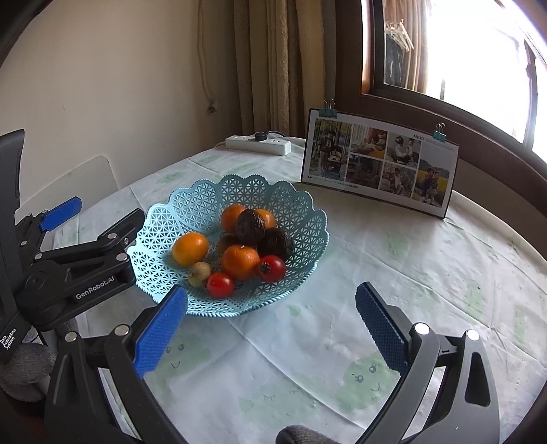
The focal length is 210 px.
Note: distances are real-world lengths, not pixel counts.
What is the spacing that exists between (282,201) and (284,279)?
0.387ft

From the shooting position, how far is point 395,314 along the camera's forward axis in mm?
73

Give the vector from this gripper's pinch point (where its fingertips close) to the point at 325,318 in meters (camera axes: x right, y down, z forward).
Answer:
(0.051, 0.053, 0.054)

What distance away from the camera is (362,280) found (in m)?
0.215

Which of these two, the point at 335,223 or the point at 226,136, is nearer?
the point at 335,223

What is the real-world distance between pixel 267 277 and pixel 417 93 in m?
0.863

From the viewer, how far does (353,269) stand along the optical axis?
0.747ft

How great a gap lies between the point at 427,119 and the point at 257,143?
578mm

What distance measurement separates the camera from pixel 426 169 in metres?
0.287

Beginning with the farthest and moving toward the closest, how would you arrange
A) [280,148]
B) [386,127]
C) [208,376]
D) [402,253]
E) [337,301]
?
[280,148] → [386,127] → [402,253] → [337,301] → [208,376]

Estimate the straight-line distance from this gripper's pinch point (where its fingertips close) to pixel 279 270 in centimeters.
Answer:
6.5

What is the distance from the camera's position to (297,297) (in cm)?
20.3

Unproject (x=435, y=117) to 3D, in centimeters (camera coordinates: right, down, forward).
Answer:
(54.2, -35.8, 46.6)

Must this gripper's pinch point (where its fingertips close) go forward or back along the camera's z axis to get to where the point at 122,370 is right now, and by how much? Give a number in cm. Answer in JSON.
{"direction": "back", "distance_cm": 8.7}

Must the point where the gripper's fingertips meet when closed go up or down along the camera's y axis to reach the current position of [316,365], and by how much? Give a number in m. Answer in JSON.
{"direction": "down", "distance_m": 0.083}

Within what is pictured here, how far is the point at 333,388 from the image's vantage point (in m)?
0.129

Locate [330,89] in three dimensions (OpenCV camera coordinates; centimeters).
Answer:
(23.2, -53.6, 68.2)

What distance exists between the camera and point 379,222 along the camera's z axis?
0.294 metres

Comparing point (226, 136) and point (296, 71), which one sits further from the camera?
point (226, 136)

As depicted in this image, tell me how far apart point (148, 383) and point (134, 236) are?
0.138 meters

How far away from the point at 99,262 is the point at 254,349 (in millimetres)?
142

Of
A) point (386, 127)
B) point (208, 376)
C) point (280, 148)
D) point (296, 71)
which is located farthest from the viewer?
point (296, 71)

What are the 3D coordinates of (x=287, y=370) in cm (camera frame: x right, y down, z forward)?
(1.3, 12.2, 14.6)

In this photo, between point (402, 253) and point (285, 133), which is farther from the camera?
point (285, 133)

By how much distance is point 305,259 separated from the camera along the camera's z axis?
0.206m

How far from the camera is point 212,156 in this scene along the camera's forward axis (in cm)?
51.8

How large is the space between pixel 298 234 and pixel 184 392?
20.7cm
